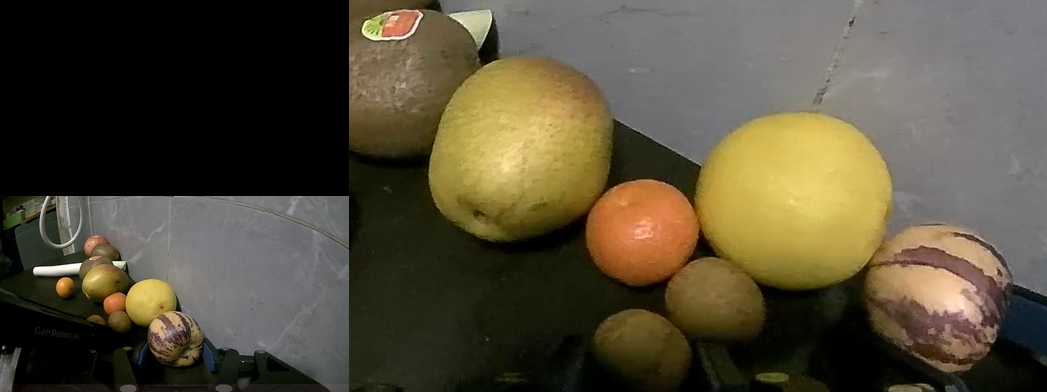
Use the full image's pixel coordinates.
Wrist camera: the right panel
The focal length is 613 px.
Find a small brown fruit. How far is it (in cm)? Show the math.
Position in the image: (643, 352)
Opposite edges: (621, 380), (667, 319)
Size in the image = sqrt((667 - 621)^2 + (380 - 319)^2) = 76 px
Actual size: about 2.0 cm
Depth = focal length * actual size / size in the image = 613 * 2.0 / 76 = 16.1 cm
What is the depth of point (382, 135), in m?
0.188
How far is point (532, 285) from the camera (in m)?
0.188
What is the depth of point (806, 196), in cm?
16.5
